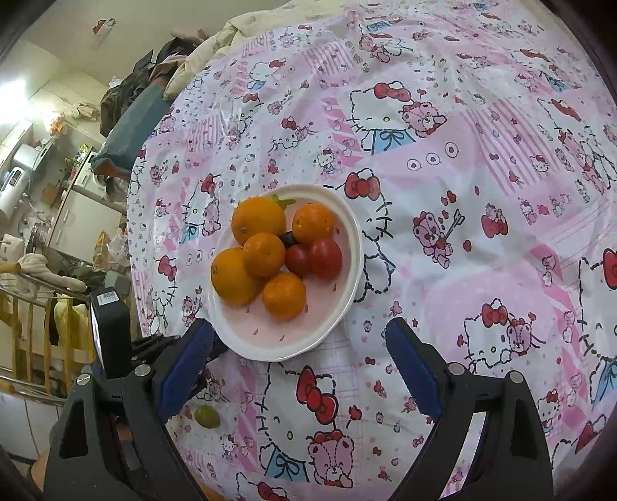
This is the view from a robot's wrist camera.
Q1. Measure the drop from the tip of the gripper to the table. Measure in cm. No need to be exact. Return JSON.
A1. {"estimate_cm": 8}

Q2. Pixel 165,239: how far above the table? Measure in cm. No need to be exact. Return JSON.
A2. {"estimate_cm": 2}

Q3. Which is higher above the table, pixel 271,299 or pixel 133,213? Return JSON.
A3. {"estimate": "pixel 133,213"}

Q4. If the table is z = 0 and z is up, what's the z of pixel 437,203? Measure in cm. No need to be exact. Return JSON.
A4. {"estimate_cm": 0}

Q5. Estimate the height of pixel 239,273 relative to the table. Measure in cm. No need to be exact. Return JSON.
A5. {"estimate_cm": 3}

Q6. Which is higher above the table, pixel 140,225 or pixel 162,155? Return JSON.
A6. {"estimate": "pixel 162,155"}

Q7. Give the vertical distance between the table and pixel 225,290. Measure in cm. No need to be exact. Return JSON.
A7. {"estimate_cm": 3}

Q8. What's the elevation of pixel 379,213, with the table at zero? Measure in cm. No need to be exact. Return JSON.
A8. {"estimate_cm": 0}

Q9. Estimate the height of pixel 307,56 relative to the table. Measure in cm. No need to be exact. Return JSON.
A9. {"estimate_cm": 2}

